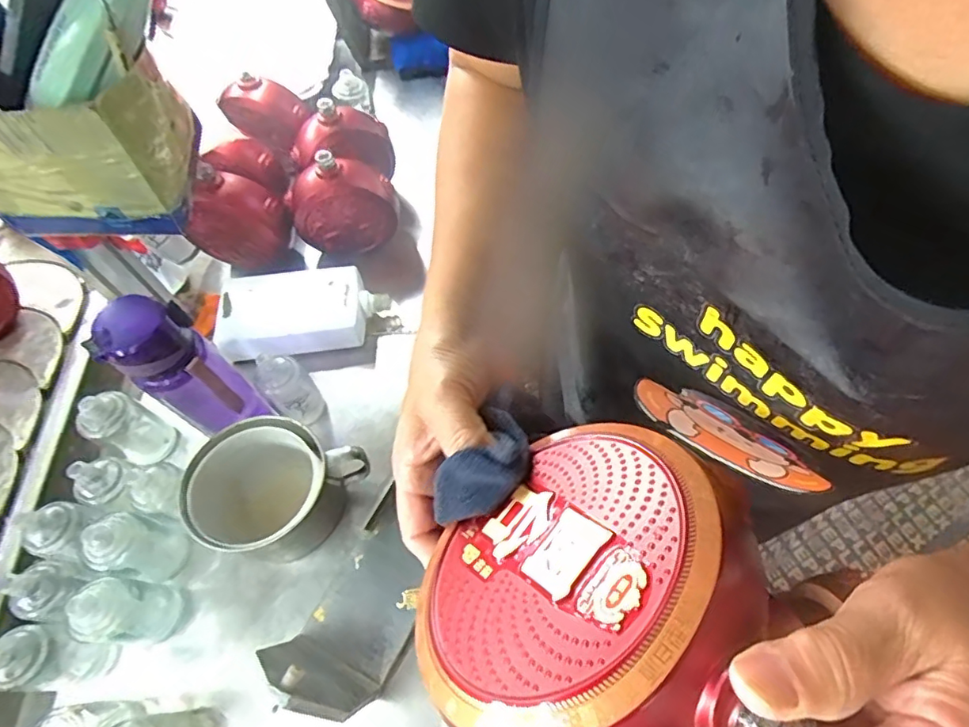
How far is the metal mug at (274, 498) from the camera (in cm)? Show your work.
Edges: (183, 474), (367, 474)
True span ≈ 19.9 cm
Span in the image = 367 − 183 = 184 px
Focal length ≈ 550 px
Depth = focal length × true span / span in the image = 550 × 19.9 / 184 = 59.5 cm
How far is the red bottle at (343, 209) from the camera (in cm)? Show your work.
Edges: (288, 204), (399, 204)
True span ≈ 14.7 cm
Span in the image = 399 − 288 = 111 px
Depth = focal length × true span / span in the image = 550 × 14.7 / 111 = 72.8 cm
